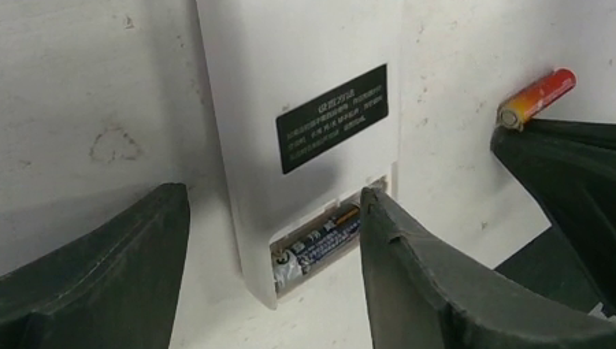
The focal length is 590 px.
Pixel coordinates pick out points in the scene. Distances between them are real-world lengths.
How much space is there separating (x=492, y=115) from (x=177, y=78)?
148mm

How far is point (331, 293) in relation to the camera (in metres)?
0.22

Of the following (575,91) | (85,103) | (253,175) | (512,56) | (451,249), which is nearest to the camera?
(451,249)

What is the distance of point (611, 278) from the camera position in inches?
9.08

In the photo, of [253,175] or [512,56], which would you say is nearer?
[253,175]

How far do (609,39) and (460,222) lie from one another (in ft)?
0.39

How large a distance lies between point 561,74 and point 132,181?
0.629ft

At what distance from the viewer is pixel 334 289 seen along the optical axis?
221mm

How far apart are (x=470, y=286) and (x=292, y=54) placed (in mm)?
69

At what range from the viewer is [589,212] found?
0.741 feet

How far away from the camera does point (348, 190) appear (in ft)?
0.56

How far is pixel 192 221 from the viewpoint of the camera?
160 mm

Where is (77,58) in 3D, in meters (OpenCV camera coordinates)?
(-0.048, -0.024, 0.119)

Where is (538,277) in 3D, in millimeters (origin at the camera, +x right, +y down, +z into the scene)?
(137, 61, 362)

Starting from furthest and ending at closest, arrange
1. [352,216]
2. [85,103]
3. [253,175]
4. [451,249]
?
[352,216] > [253,175] > [85,103] > [451,249]

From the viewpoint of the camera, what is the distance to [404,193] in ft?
0.73

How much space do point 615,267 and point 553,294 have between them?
179mm

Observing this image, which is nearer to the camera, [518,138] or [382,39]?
[382,39]

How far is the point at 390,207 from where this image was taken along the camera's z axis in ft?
0.40

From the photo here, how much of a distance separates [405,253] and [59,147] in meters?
0.08

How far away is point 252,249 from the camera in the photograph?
16.3 cm

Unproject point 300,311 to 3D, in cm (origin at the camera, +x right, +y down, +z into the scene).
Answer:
(-0.3, 4.8, 21.3)

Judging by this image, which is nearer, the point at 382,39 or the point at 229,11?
the point at 229,11
